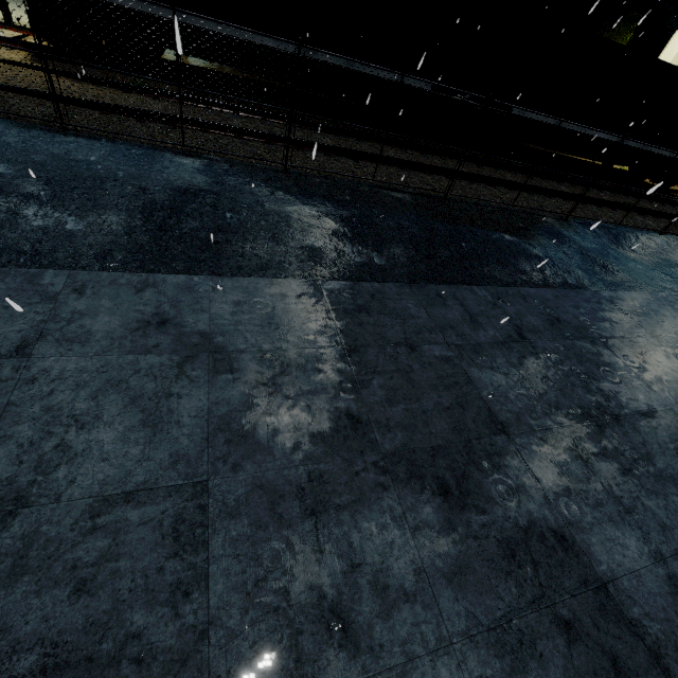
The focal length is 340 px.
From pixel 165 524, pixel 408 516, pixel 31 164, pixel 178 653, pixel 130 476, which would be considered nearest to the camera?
pixel 178 653

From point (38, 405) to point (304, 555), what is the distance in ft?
7.34

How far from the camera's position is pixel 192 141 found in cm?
725

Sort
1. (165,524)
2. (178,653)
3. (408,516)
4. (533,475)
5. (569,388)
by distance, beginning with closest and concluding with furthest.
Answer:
(178,653), (165,524), (408,516), (533,475), (569,388)

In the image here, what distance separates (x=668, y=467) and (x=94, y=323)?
5943 millimetres

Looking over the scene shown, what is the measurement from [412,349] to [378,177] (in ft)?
20.1

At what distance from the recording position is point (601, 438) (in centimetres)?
363

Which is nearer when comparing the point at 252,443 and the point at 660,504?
the point at 252,443

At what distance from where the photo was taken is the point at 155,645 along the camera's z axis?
1.78 metres

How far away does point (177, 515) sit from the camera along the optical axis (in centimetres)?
222

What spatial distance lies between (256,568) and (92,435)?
151 cm

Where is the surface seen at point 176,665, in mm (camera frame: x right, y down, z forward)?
(-838, 1683, 1746)

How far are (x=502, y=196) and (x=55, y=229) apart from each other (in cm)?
1029

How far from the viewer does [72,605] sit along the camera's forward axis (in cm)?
182

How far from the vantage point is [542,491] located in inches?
118

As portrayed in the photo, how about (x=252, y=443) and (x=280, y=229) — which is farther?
(x=280, y=229)

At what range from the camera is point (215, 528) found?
2.22 m

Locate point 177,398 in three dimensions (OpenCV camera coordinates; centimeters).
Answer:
(-135, 50, 282)

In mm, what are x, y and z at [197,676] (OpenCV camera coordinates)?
(-724, 1728, 1736)

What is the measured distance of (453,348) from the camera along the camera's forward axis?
13.6ft

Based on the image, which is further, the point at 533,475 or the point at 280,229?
the point at 280,229

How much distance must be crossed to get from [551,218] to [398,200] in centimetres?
509

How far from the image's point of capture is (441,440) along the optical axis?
313 cm
